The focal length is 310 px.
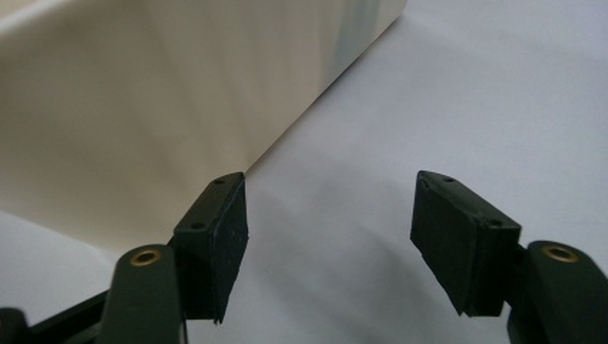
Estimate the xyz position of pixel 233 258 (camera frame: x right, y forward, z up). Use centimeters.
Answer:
(-1.8, 8.0, -2.2)

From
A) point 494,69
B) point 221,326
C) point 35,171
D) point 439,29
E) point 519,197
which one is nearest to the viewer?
point 35,171

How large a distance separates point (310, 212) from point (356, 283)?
0.109 feet

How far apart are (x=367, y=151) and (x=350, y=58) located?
0.05 metres

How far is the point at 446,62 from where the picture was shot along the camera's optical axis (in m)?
0.18

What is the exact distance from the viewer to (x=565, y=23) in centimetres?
19.3

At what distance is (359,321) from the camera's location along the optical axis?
0.355ft

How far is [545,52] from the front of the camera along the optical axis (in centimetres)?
18.0

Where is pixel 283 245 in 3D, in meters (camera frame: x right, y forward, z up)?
(-0.008, 0.124, -0.030)

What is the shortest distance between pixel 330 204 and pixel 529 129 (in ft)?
0.34

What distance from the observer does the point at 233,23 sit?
3.32 inches

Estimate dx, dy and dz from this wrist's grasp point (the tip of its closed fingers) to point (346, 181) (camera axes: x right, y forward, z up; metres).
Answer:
(0.010, 0.026, 0.002)

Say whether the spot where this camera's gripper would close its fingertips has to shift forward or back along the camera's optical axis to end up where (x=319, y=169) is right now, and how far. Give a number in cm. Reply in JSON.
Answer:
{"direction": "forward", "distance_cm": 3.0}

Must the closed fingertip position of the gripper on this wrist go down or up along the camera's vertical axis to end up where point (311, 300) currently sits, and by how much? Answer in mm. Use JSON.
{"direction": "down", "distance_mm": 40}

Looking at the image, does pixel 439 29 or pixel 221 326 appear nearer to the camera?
pixel 221 326

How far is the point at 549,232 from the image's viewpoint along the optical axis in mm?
122

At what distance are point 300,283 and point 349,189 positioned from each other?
44 mm

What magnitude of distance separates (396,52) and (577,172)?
4.26 inches

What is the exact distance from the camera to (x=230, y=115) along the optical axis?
10.6 cm

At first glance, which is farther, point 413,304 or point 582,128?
point 582,128

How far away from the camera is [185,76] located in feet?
0.27

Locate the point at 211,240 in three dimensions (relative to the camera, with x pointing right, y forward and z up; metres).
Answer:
(-0.019, 0.066, -0.014)

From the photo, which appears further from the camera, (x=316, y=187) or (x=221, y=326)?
(x=316, y=187)

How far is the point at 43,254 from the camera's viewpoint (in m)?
0.13

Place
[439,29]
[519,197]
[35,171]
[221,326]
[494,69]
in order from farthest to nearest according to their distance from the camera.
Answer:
[439,29] → [494,69] → [519,197] → [221,326] → [35,171]

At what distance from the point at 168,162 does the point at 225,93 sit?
2.8cm

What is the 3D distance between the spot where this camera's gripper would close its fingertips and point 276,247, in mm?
33
